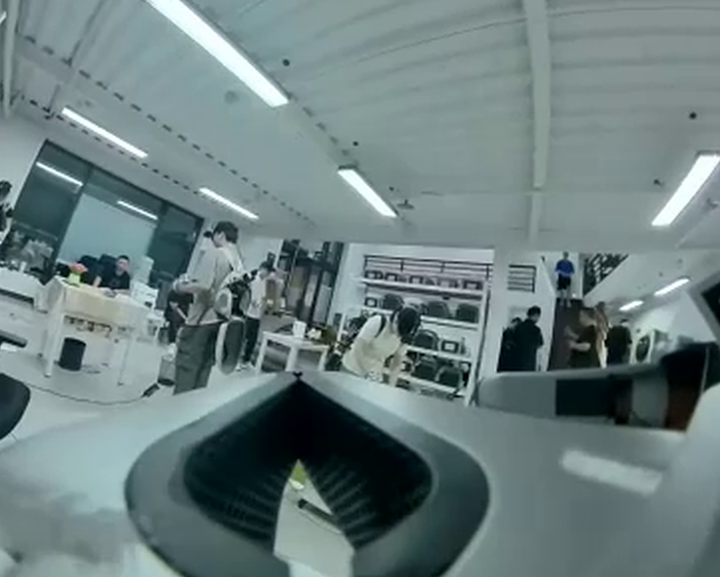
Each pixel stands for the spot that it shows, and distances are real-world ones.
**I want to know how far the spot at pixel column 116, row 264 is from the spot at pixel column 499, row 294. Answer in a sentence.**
My estimate is 524 cm.

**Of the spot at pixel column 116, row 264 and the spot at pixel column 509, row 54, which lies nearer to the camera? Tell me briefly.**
The spot at pixel column 509, row 54, it seems.

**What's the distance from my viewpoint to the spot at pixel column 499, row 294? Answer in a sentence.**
I'd estimate 402 cm.

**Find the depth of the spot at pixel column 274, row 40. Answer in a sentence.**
The camera is 154 cm from the spot at pixel column 274, row 40.

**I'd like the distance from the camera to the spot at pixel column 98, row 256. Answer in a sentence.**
The spot at pixel column 98, row 256 sits about 322 cm away.

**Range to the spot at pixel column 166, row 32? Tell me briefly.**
138 cm or so.

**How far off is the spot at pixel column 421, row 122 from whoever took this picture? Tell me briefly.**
228 cm or so.

